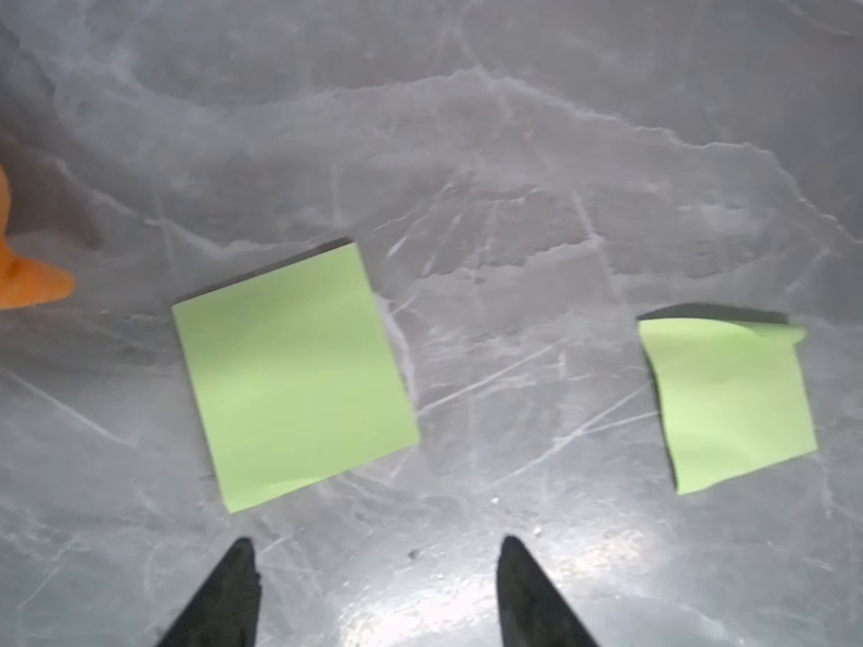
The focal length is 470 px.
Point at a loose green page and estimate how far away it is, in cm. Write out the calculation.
Location: (726, 402)
Edge pixels: (715, 306), (754, 470)
Span in the image = sqrt((754 - 715)^2 + (470 - 306)^2) = 169 px
True span: about 7.1 cm
Distance = focal length * true span / span in the image = 470 * 7.1 / 169 = 19.7 cm
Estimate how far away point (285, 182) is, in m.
0.191
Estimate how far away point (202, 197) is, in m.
0.186
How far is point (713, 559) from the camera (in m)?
0.207
